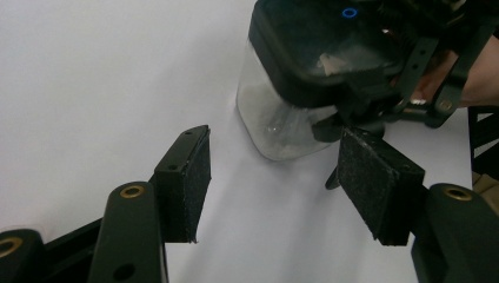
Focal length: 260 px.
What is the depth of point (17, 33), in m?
0.196
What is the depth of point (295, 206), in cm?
19.1
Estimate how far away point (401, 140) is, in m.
0.251
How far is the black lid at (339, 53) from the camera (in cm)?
14.4
